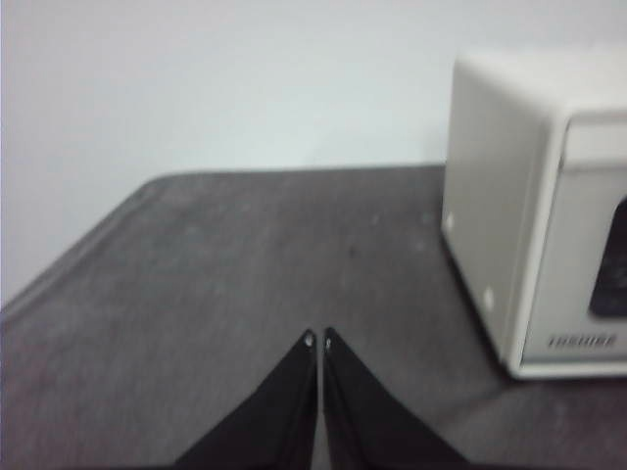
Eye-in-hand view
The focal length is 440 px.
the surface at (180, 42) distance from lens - 663 millimeters
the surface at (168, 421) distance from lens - 314 millimeters
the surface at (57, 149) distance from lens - 749 millimeters
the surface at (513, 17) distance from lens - 625 millimeters
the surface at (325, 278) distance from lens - 459 millimeters
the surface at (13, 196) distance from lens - 793 millimeters
